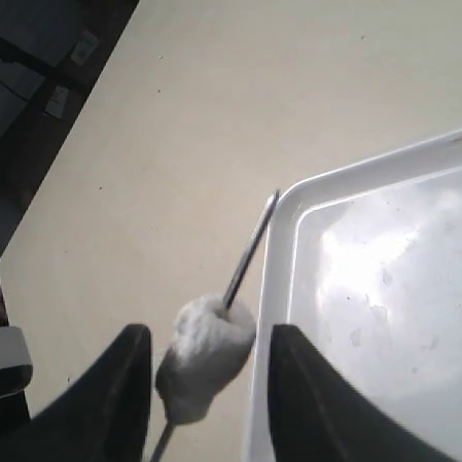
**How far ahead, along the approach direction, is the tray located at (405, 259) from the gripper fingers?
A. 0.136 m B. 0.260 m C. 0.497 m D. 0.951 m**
A.

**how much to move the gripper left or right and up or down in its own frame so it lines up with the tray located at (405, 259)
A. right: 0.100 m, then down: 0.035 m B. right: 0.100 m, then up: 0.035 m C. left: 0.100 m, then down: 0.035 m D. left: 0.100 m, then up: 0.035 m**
A.

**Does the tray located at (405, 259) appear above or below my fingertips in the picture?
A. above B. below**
A.

